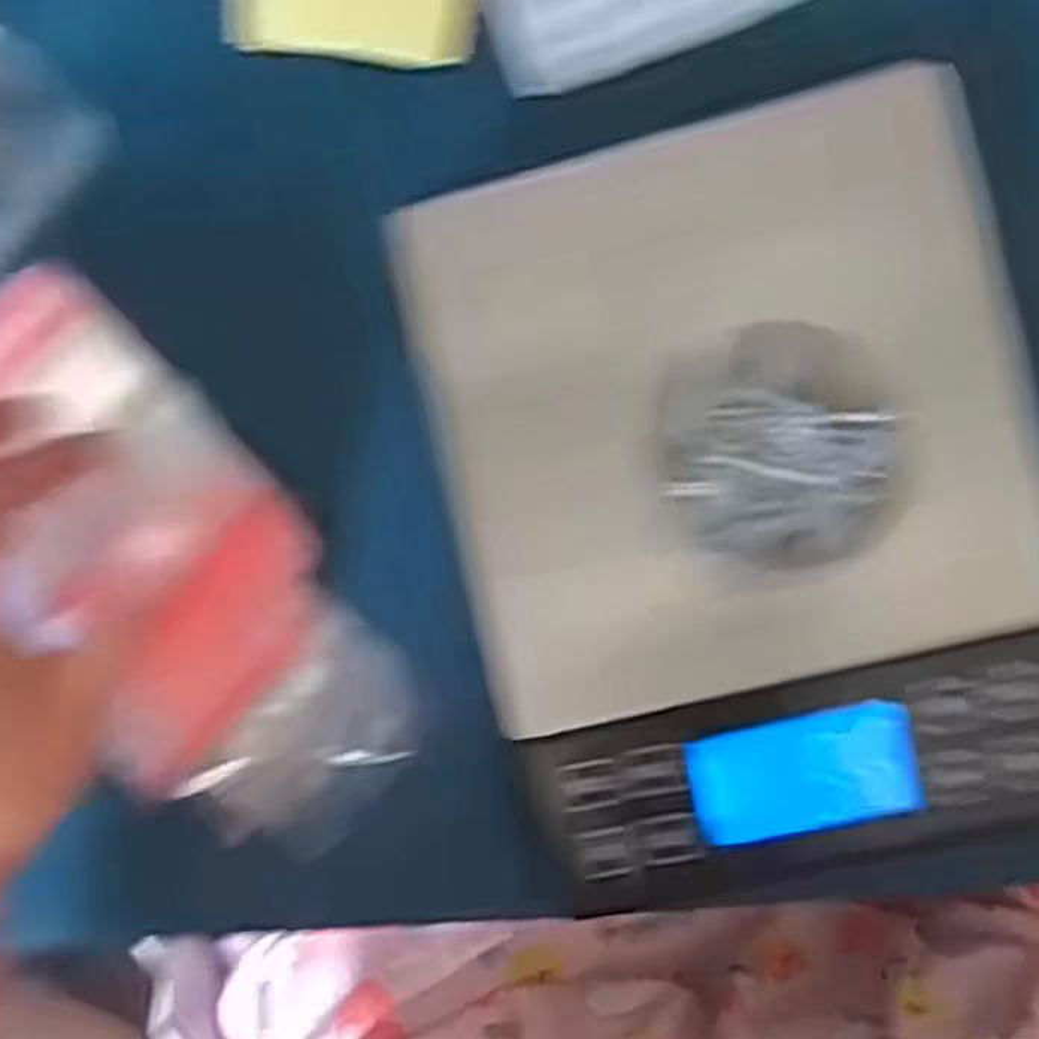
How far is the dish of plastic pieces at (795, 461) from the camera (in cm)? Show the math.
Edges: (783, 321), (783, 572)
True size ≈ 6.8 cm
Size in the image = 572 - 321 = 251 px
Focal length ≈ 1120 px
Depth = focal length · true size / size in the image = 1120 · 6.8 / 251 = 30.3 cm
